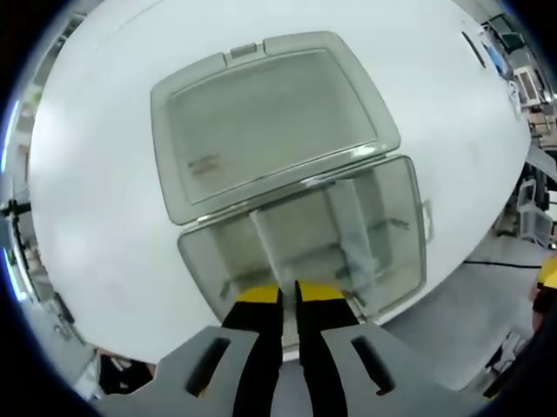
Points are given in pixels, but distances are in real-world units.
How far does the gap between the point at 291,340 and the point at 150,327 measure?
0.195 m

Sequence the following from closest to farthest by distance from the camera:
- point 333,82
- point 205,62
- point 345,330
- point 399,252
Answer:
point 345,330, point 205,62, point 333,82, point 399,252

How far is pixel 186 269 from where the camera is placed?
5.80 inches

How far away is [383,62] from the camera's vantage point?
5.45 inches

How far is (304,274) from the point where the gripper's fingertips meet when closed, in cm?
3.8

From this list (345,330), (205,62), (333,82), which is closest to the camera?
(345,330)

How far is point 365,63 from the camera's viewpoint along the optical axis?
5.44 inches

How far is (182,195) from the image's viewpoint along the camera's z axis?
10.7cm

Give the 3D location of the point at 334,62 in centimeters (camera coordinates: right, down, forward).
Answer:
(4.1, -11.8, 12.0)

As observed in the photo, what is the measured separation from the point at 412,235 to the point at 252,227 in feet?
0.523

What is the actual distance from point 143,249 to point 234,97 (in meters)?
0.166

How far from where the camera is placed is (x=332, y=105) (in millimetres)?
126

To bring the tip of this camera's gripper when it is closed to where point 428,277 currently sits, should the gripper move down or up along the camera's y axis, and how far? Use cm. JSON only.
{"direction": "down", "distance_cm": 4.7}

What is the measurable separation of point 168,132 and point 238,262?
11.9 centimetres

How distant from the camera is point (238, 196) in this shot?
0.114 metres

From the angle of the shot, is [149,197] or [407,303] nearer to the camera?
[149,197]

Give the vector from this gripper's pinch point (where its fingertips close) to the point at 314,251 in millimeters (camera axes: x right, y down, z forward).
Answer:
(27, -9, 29)

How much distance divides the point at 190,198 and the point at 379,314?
164 millimetres

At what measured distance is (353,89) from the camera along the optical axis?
120 mm

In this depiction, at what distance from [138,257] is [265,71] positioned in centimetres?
21.3

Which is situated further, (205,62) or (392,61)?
(392,61)

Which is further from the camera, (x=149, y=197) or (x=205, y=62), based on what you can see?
(x=149, y=197)

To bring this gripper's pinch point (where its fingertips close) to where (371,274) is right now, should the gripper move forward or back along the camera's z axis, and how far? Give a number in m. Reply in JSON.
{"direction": "back", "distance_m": 0.021}

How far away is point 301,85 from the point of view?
0.406ft

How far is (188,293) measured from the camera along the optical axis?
15.0cm

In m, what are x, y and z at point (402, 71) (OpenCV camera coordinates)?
(0.134, -0.151, 0.141)

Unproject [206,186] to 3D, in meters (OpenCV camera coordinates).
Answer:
(-0.051, -0.011, 0.112)
